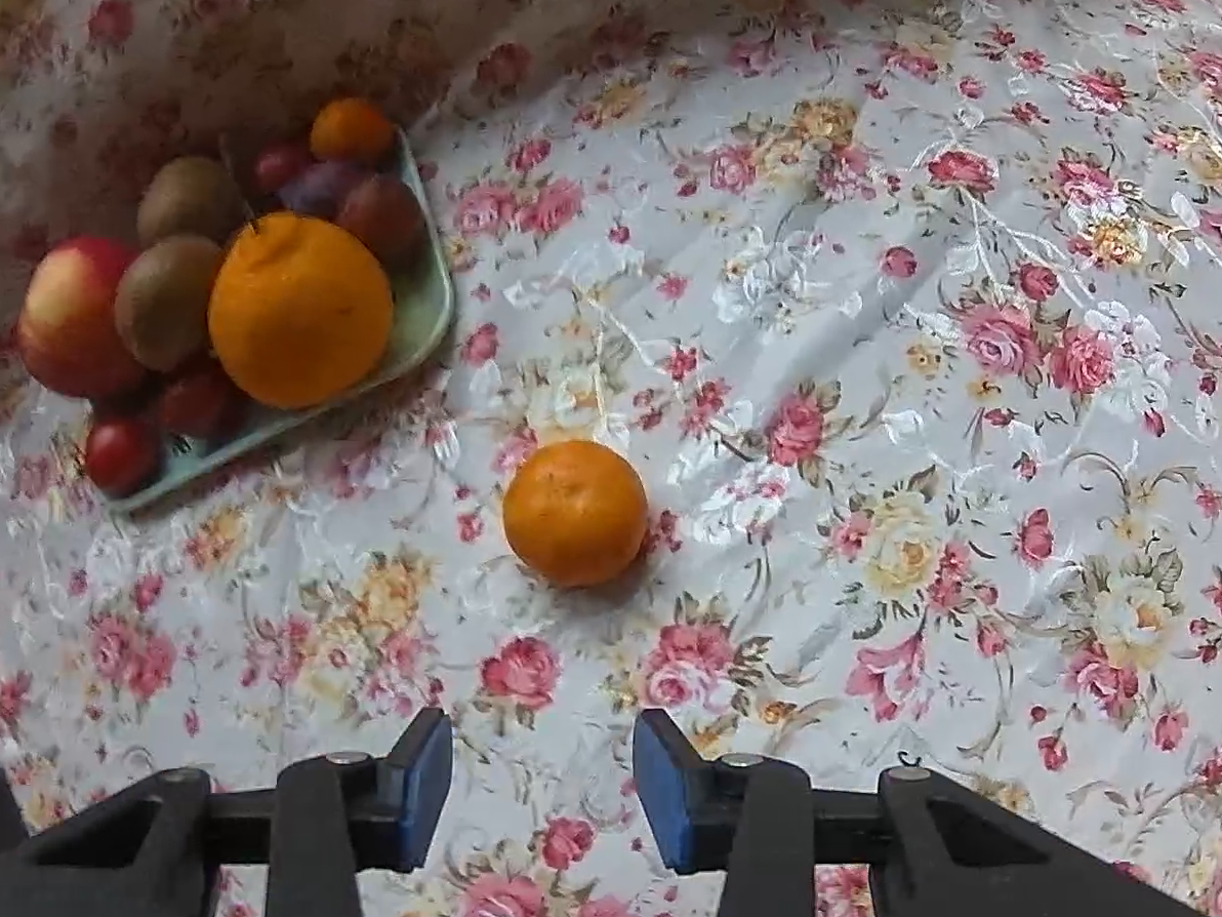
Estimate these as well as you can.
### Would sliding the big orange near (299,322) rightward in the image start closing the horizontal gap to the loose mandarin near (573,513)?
yes

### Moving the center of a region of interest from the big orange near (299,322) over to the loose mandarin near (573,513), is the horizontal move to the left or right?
right

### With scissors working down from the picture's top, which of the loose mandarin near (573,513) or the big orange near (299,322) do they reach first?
the big orange

